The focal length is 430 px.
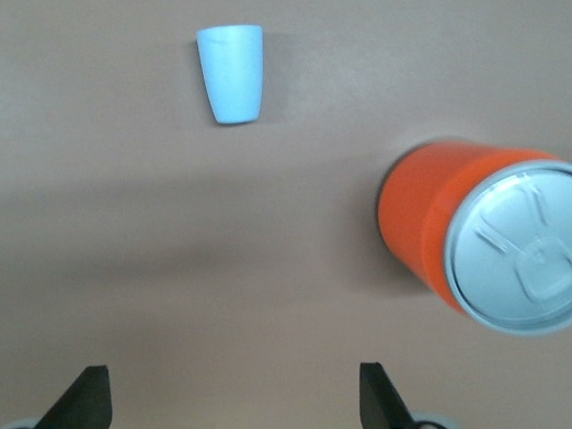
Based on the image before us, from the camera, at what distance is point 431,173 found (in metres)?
0.461

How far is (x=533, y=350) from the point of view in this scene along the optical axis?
25.49 inches

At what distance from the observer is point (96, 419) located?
5.55 inches

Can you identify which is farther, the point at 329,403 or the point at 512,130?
the point at 329,403

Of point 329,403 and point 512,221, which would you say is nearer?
point 512,221

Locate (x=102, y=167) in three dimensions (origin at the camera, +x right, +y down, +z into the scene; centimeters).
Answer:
(-24.7, -6.3, 55.6)

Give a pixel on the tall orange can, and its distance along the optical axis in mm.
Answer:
(490, 241), 391 mm

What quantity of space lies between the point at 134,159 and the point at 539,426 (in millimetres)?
731

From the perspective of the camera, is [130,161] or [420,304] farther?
[420,304]

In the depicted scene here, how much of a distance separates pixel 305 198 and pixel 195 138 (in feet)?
0.546

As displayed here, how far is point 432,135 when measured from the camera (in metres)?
0.569

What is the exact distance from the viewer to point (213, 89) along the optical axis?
50.1 cm

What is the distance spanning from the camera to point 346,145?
566 mm

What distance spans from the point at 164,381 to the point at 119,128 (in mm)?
376

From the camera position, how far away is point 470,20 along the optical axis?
53.9cm

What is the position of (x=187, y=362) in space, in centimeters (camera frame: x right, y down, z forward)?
(-14.7, 22.1, 62.5)

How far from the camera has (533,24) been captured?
54.4 centimetres

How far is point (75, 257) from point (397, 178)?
449 mm
